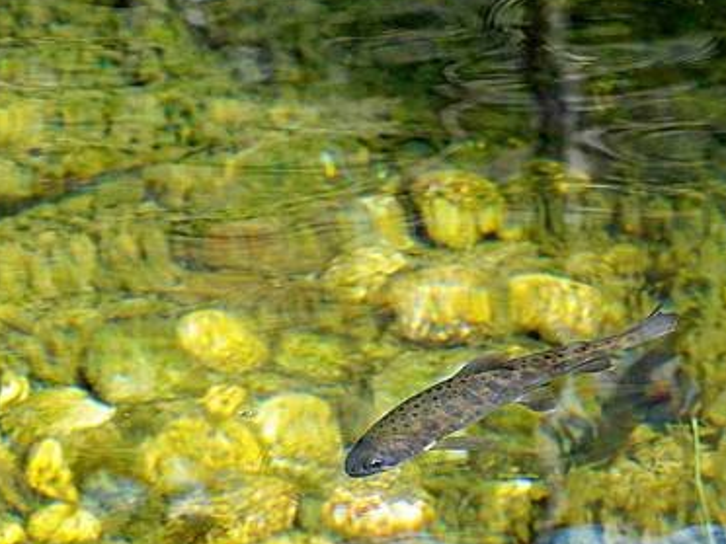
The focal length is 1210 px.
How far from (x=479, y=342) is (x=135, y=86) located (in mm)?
2401

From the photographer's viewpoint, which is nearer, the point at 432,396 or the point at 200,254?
the point at 432,396

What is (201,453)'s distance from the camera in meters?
4.60

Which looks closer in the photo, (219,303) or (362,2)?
(219,303)

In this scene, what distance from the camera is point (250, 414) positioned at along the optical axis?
15.5ft

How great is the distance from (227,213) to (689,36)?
2.64 metres

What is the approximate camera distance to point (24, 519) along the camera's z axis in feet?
14.6

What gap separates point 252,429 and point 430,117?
2.00 metres

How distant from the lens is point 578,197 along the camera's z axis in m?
5.48

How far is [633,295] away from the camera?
200 inches

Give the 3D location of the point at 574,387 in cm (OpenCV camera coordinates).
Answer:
(85, 46, 479)

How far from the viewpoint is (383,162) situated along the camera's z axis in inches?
226

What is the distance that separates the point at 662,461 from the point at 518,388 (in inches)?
23.7

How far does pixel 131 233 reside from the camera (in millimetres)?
5478

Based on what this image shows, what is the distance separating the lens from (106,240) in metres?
5.46

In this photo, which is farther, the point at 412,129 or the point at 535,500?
the point at 412,129

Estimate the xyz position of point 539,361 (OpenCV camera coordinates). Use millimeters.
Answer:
(680, 345, 4613)

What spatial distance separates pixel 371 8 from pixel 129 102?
1455 millimetres

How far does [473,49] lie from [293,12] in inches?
41.4

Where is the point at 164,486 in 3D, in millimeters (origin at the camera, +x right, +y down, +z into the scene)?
(-741, 804, 4517)

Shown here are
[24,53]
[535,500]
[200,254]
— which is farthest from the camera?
[24,53]

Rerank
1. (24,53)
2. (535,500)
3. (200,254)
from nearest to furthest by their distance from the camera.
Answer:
(535,500) < (200,254) < (24,53)

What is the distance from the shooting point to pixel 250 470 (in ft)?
14.9
